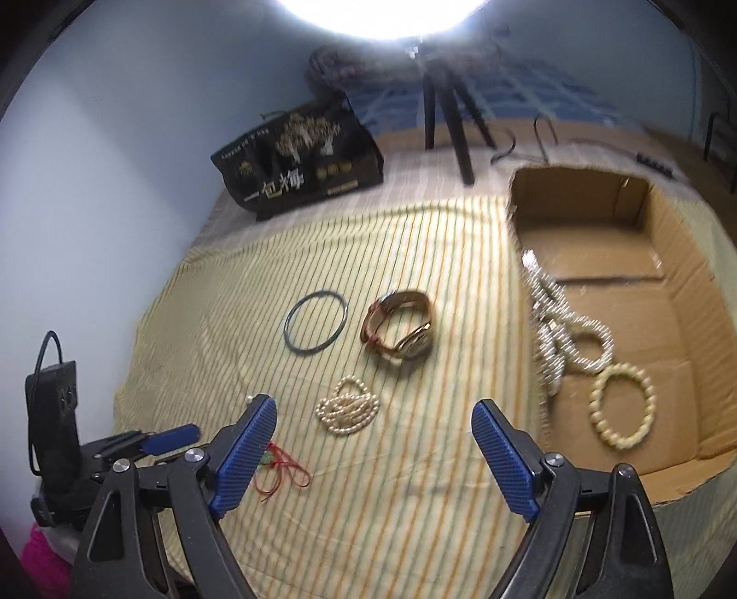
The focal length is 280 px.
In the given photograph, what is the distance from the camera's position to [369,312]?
9.24 inches

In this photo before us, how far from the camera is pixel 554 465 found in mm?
63

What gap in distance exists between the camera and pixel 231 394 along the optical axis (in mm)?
266

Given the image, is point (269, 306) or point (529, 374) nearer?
point (529, 374)

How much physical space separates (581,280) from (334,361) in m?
0.23

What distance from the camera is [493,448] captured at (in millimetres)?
87

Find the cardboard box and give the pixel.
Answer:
(663, 272)

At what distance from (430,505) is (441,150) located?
45.4 cm

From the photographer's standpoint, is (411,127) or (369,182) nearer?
(369,182)

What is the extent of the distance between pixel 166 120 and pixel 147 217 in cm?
23.5

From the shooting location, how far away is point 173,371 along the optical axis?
1.056 feet

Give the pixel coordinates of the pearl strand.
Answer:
[348,411]

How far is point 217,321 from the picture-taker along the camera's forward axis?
1.093ft

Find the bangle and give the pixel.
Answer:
(316,328)

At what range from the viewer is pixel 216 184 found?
1.846 feet

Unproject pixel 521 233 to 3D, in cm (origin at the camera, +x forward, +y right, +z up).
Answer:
(23.5, 14.4, 8.3)

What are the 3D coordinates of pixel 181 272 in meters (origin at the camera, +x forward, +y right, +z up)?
(0.444, -0.358, 0.091)

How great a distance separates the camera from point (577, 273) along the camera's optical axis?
195 mm

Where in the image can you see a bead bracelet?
(622, 411)

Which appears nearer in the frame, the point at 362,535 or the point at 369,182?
the point at 362,535

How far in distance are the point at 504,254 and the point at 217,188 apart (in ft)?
2.14
